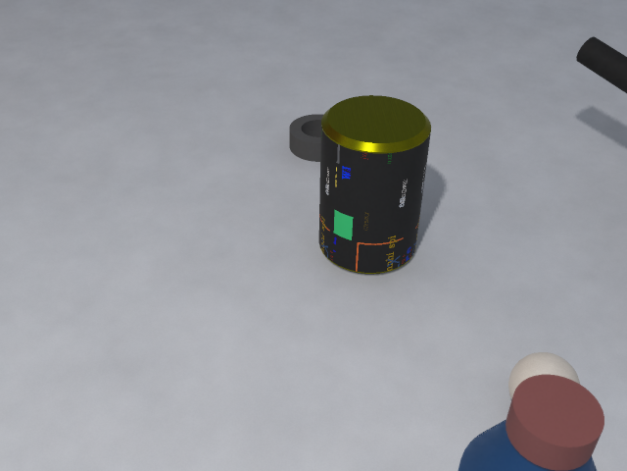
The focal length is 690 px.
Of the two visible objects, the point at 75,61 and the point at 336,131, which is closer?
the point at 336,131

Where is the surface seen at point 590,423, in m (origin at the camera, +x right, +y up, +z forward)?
(0.091, -0.062, 0.228)

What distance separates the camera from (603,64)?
52.6 cm

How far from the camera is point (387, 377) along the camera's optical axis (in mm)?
430

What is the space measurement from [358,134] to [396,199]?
5.2 centimetres

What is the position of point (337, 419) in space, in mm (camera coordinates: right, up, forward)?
(14, -107, 405)

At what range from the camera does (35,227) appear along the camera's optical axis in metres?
0.546

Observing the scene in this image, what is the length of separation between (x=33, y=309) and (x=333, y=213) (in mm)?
215

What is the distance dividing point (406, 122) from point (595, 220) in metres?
0.205

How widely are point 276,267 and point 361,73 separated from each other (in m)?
0.340

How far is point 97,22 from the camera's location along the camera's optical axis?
878mm

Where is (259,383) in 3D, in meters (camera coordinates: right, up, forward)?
(-0.033, -0.091, 0.426)

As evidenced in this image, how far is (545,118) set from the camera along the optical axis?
0.694 m

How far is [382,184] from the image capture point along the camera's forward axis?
1.485 feet

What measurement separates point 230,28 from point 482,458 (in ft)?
2.362

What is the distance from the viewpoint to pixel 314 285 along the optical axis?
49.6cm

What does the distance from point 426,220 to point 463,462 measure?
1.025ft

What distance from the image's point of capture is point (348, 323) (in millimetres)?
467

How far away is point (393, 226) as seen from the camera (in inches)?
18.76
